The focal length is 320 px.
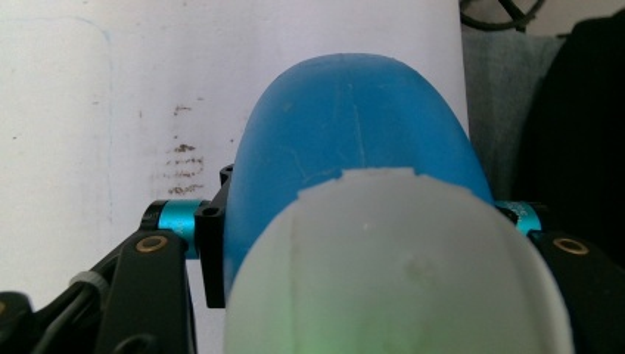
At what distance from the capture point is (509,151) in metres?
0.348

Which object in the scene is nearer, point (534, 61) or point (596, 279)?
point (596, 279)

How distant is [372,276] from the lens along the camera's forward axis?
0.063 metres

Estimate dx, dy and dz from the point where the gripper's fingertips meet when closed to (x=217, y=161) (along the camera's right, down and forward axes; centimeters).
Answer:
(-8.9, -2.0, 15.2)

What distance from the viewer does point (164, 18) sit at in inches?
10.71

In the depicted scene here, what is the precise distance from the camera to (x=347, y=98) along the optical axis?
9.6 cm

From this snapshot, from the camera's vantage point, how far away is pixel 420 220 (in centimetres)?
7.0

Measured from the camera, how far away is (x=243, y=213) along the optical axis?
0.085m

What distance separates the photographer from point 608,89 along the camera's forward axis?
28.3 cm

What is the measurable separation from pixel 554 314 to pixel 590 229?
0.292 m

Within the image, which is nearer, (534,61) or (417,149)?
(417,149)

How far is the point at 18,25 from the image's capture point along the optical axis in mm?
270

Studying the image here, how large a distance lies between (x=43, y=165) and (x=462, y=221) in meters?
0.320

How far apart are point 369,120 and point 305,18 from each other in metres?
0.221

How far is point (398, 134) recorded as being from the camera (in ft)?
0.288

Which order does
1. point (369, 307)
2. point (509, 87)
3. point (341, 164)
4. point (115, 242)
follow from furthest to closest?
point (509, 87) > point (115, 242) > point (341, 164) > point (369, 307)

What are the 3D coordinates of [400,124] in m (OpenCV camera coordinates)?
(0.025, -0.015, 0.090)

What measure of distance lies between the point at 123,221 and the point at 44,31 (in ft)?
0.576

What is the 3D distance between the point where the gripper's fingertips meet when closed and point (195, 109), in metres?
0.199

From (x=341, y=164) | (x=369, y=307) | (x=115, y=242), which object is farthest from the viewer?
(x=115, y=242)

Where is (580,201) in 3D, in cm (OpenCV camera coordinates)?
(24.0, 2.2, 28.5)

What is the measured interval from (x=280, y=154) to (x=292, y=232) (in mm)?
26

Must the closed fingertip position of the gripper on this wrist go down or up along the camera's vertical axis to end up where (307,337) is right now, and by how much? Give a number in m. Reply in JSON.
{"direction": "down", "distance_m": 0.022}

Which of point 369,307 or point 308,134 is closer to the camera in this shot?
point 369,307

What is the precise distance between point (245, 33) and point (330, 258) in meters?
0.257

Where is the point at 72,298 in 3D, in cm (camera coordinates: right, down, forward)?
(-5.7, 2.9, 7.6)

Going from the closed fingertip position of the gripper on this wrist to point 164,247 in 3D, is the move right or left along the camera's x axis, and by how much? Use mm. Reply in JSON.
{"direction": "left", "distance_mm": 48}
